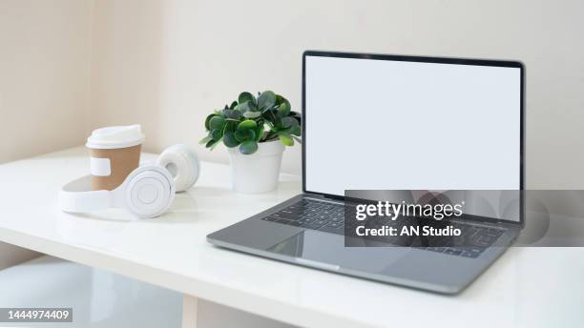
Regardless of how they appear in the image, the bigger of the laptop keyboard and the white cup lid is the laptop keyboard.
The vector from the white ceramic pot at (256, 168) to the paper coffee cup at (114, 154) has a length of 0.7ft.
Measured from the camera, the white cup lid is 4.9ft away.
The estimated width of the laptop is 1.1ft.
